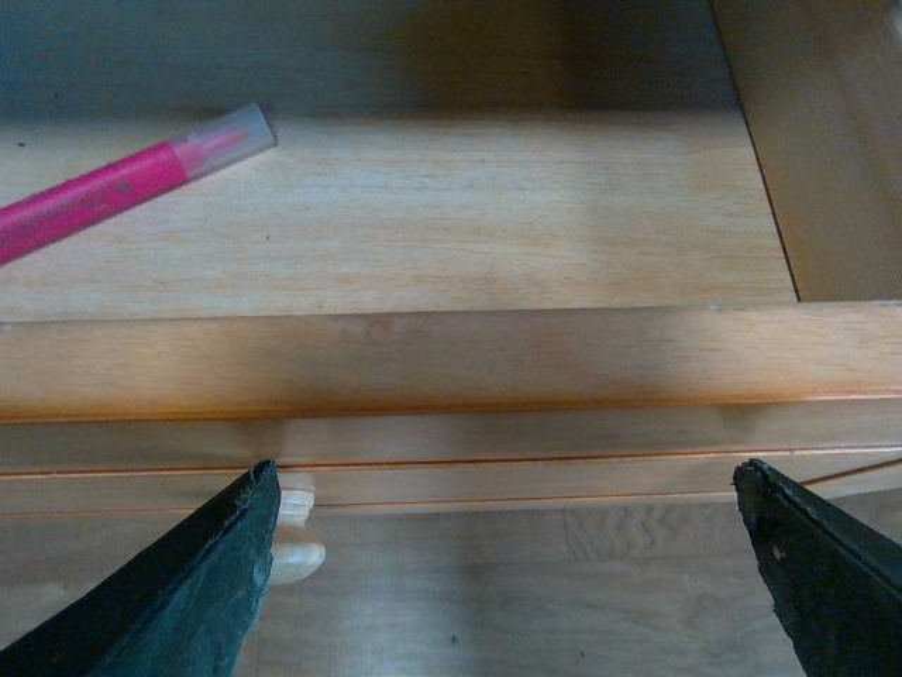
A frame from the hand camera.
Query: Quick sanity check: is the pink marker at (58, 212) closer than 40cm to the end effector tips? Format: JSON
Result: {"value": true}
